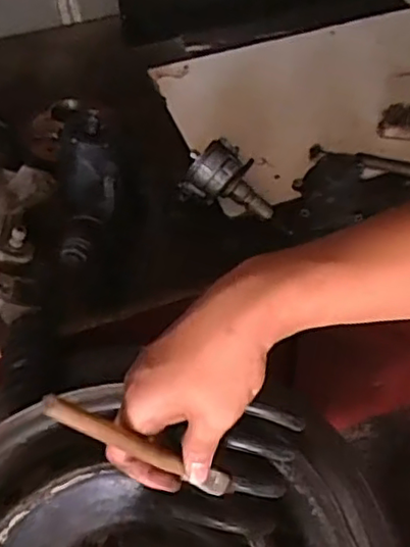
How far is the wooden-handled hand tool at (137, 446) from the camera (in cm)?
38.5
